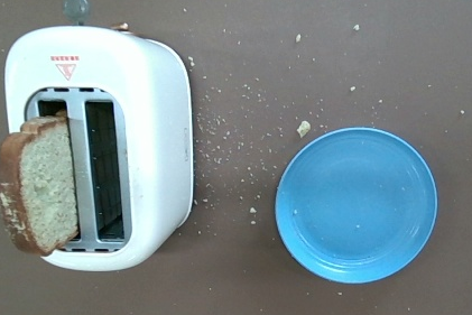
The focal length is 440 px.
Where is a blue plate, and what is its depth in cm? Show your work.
Location: (357, 202)
Edges: (276, 205), (436, 205)
Apparent size = 436 - 276 = 160 px
True size ≈ 19.6 cm
Distance = focal length · true size / apparent size = 440 · 19.6 / 160 = 53.9 cm
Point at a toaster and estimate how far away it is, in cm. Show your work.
Location: (119, 82)
Edges: (93, 27), (108, 269)
Apparent size = √((108 - 93)² + (269 - 27)²) = 242 px
True size ≈ 21.4 cm
Distance = focal length · true size / apparent size = 440 · 21.4 / 242 = 38.9 cm
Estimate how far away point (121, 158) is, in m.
0.38
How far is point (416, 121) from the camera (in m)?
0.53
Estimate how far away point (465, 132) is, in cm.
52.9
